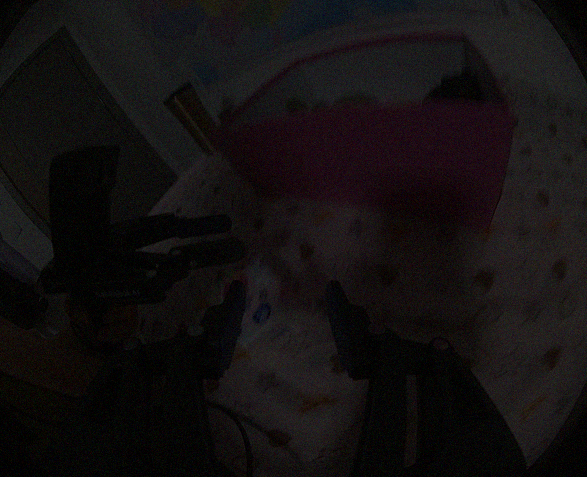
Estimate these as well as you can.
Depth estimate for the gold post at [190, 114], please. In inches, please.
17 inches

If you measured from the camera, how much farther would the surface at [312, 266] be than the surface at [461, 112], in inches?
5 inches

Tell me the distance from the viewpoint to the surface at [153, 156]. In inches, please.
49 inches

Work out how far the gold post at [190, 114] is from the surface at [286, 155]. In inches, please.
15 inches

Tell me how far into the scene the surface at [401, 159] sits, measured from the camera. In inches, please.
5 inches

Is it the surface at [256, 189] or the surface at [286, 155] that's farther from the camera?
the surface at [256, 189]

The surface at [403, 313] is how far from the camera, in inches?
5 inches

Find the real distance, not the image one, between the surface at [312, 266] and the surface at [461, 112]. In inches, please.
6 inches

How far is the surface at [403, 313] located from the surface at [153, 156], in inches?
61 inches

